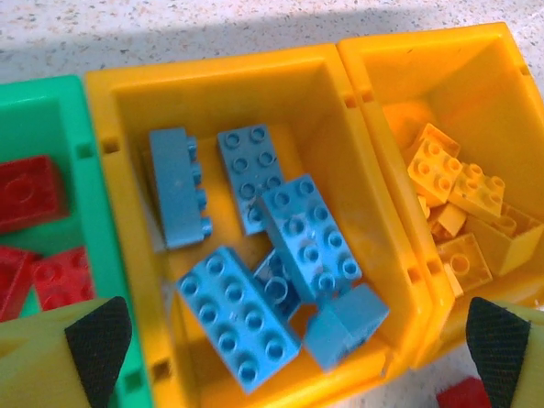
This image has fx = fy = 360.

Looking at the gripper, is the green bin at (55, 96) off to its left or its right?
From what I can see, left.
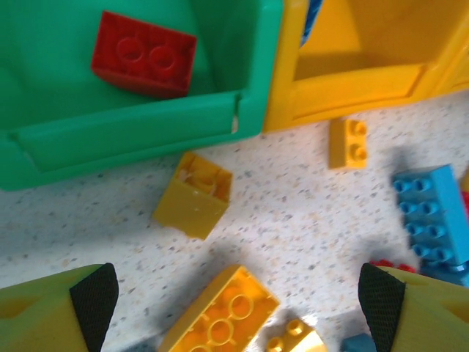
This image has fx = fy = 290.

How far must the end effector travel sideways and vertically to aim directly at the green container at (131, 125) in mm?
Move 47 millimeters left and 36 millimeters up to align with the green container at (131, 125).
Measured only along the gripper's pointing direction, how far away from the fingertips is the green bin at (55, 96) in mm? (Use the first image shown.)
About 75 millimeters.
